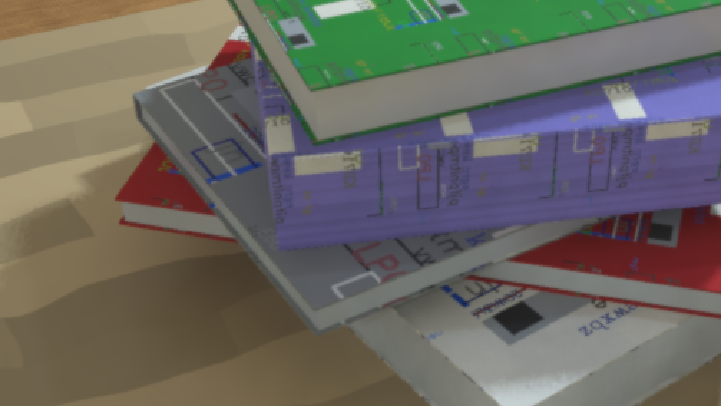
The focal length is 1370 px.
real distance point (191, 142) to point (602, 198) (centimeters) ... 15.8
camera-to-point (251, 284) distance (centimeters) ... 54.2
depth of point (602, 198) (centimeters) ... 47.4
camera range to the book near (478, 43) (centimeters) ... 45.9
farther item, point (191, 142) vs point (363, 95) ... point (191, 142)
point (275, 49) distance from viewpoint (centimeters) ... 48.1
